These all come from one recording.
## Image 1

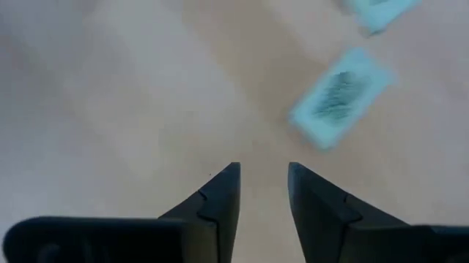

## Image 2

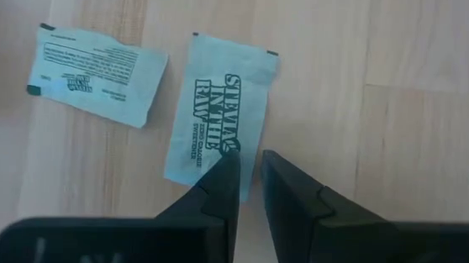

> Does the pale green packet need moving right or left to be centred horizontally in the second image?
right
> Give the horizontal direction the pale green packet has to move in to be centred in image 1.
left
